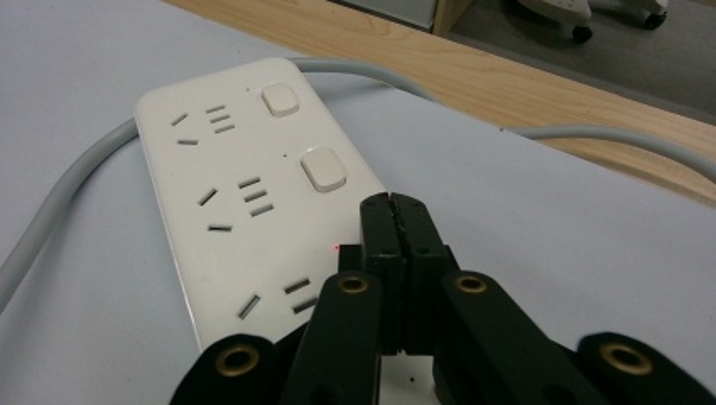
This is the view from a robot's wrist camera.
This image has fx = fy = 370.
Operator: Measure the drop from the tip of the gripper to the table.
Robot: 1.3 inches
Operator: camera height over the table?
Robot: 5.0 inches
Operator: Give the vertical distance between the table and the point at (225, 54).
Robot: 0.0 inches
